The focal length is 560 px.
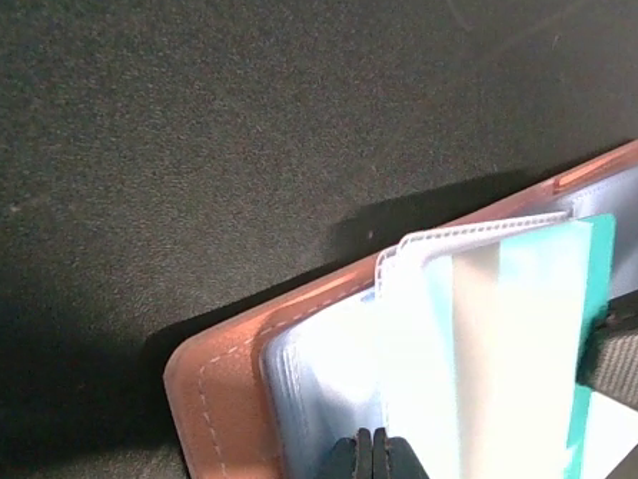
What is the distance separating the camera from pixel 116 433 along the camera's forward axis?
2.92 inches

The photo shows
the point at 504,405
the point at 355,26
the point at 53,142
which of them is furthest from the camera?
the point at 504,405

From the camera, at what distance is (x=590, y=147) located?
14.6cm

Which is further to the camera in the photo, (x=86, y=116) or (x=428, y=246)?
(x=428, y=246)

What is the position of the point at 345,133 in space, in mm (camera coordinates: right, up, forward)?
(4, 17, 92)

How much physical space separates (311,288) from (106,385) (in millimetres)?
33

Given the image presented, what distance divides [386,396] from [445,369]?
0.046 feet

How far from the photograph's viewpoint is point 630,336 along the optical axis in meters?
0.119

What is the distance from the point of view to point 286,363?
83 mm

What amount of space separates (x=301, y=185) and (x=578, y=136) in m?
0.089

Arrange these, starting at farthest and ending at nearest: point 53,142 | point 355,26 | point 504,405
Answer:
point 504,405 > point 355,26 > point 53,142

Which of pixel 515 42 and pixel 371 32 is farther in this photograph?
pixel 515 42

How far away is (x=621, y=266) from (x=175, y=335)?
0.438 ft

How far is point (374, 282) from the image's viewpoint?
9.6 cm

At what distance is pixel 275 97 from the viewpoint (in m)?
0.083

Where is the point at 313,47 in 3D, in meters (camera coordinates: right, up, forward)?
(-0.001, 0.029, 0.087)

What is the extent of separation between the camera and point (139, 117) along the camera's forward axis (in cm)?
7.2

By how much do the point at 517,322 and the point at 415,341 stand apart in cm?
2.8

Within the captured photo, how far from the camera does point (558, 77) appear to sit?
0.431ft

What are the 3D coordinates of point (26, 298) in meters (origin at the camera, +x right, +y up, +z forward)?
(-0.033, -0.007, 0.066)

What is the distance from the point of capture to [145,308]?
0.075m

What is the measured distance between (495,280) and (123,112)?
0.072 meters

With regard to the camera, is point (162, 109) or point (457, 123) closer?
point (162, 109)
